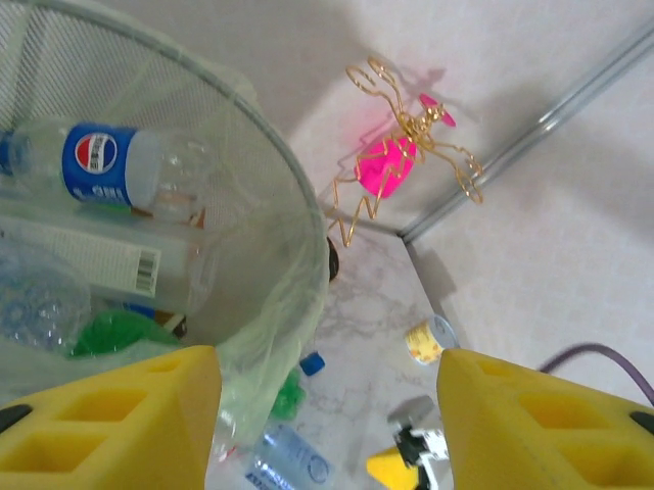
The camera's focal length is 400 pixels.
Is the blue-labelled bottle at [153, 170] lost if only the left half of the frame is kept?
No.
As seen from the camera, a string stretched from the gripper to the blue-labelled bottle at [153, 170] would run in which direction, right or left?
Left.
